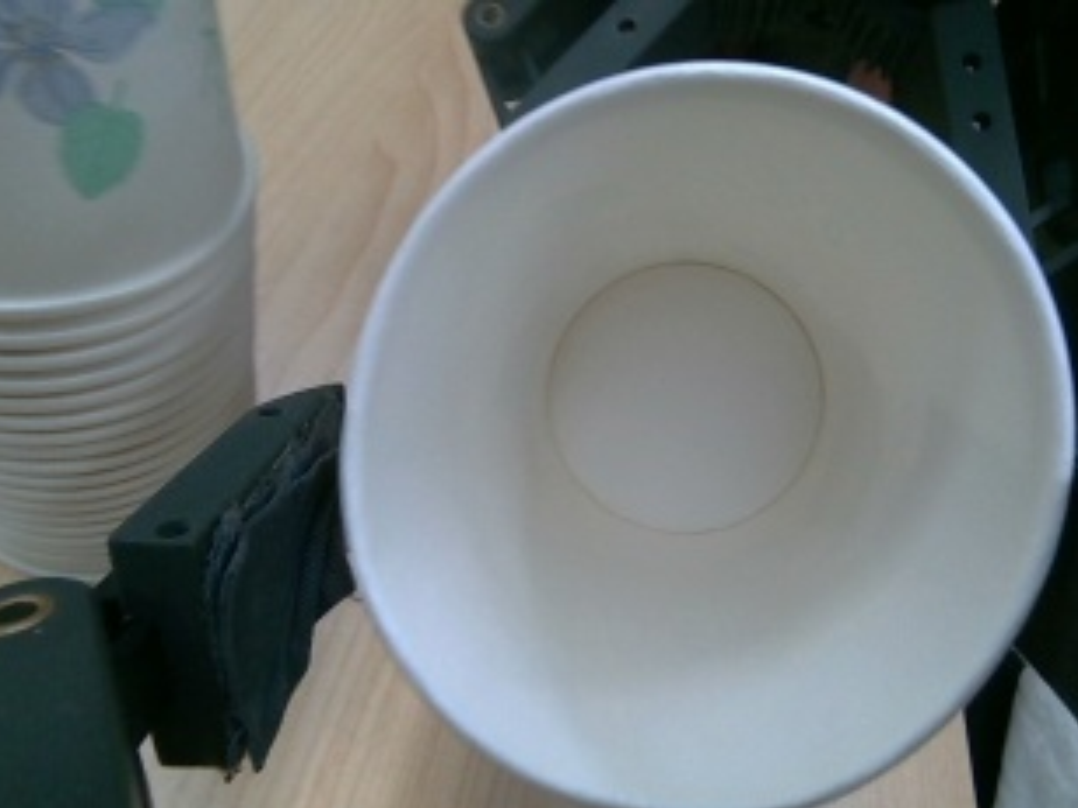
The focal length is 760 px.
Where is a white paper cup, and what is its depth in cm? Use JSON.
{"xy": [708, 452], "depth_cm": 12.7}
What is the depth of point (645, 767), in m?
0.09
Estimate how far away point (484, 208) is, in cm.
8.6
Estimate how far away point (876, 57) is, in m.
0.13
